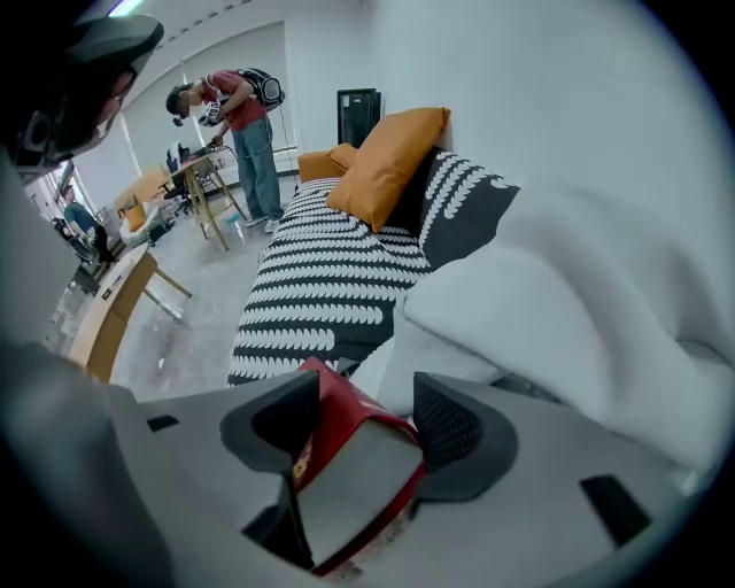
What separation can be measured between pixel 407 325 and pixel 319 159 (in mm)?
1214

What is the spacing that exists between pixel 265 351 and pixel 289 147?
3204mm

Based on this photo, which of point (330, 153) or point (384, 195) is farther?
point (330, 153)

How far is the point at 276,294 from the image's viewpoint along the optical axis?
1.358ft

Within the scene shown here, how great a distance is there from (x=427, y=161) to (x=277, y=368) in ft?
2.44

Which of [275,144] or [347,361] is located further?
[275,144]

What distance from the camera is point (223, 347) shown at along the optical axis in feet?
2.27

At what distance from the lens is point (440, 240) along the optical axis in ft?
1.47

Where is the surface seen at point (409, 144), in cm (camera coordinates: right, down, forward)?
(13.1, -47.3, 45.2)

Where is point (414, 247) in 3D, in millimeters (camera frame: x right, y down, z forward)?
(156, -148, 577)

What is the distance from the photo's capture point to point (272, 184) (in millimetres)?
1121

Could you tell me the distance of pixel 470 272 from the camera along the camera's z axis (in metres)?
0.14

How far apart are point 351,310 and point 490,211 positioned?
1.192ft

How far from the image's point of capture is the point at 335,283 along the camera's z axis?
434 millimetres

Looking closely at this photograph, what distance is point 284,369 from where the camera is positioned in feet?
0.97

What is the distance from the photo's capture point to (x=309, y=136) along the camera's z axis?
1.99 meters

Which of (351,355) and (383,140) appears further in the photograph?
(383,140)

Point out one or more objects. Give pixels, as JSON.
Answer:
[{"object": "red book", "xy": [346, 459]}]
